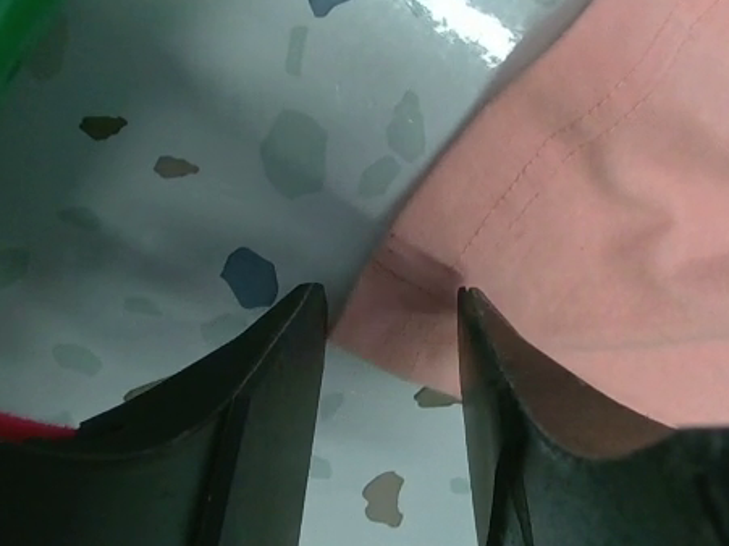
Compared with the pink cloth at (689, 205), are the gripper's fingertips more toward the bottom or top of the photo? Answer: bottom
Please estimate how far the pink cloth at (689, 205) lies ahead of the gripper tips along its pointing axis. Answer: 2.6 cm
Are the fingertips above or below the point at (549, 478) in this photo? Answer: above
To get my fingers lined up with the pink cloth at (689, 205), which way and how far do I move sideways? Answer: 7.7 cm to the right
